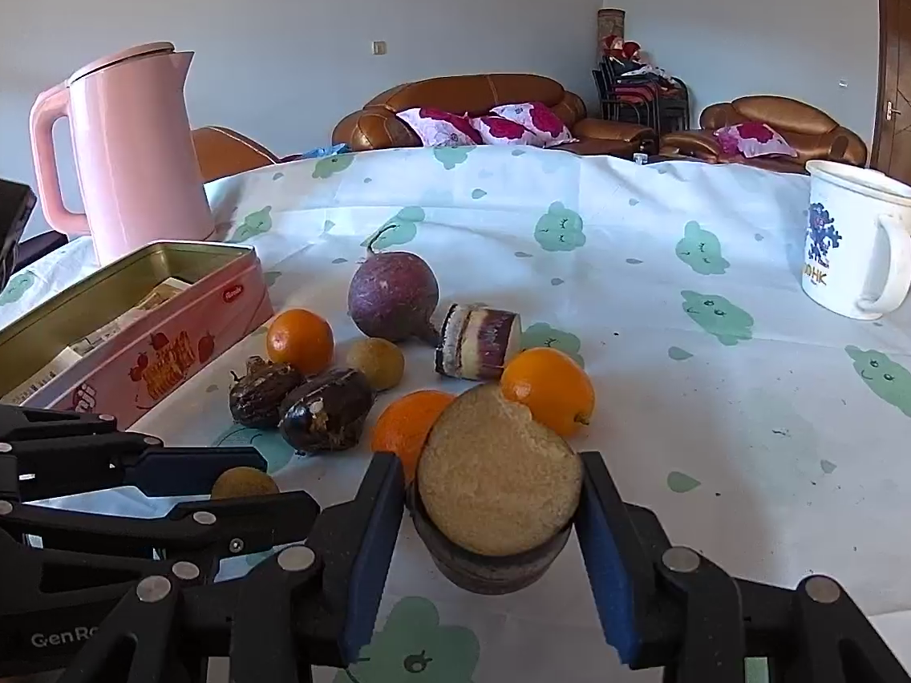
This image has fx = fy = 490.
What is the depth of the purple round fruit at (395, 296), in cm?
26.4
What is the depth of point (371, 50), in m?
2.59
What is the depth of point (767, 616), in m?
0.06
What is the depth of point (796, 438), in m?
0.19
